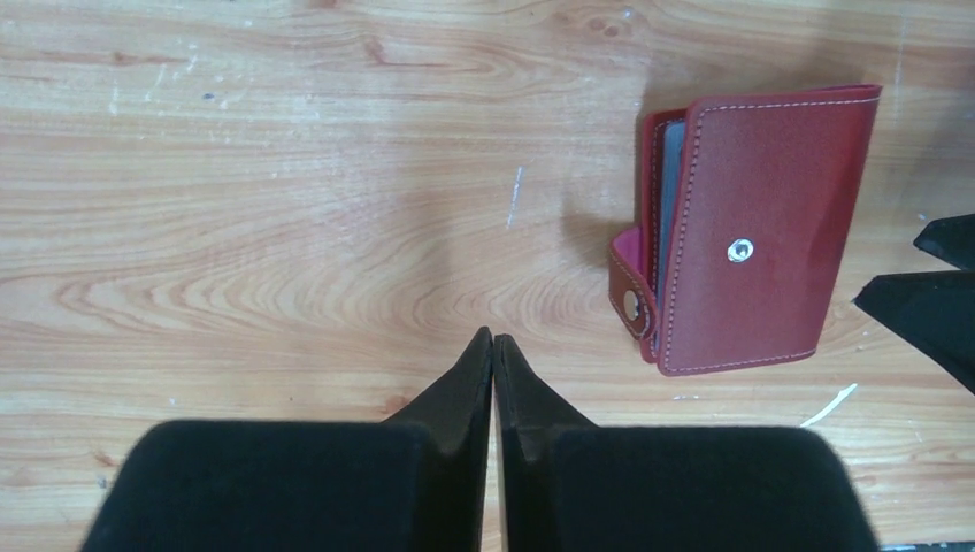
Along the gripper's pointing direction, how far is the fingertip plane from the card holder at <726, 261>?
About 0.038 meters.
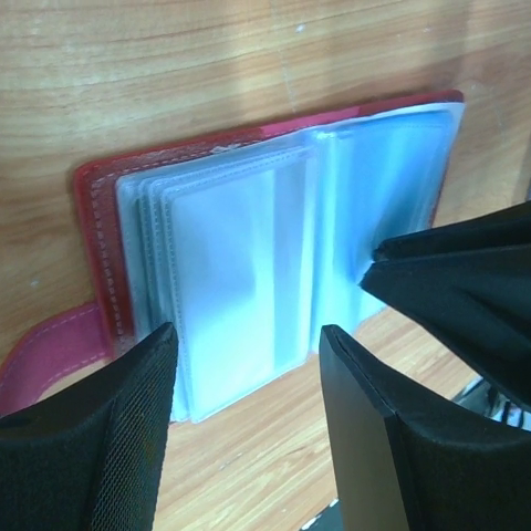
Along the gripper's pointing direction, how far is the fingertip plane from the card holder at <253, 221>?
About 0.028 meters.
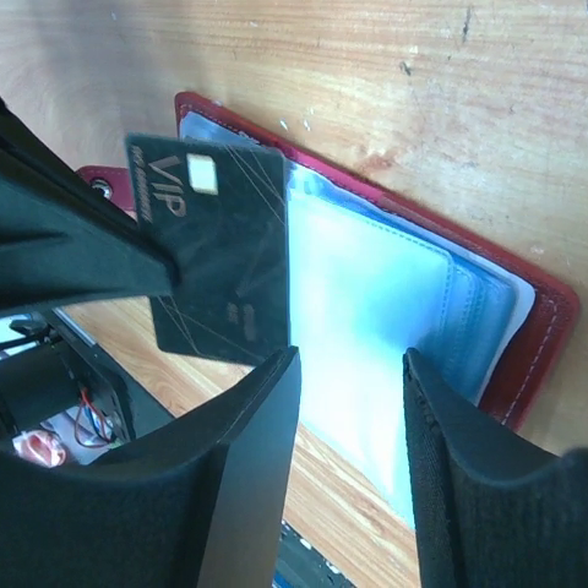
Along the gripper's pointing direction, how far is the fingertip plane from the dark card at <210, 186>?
About 0.050 meters.
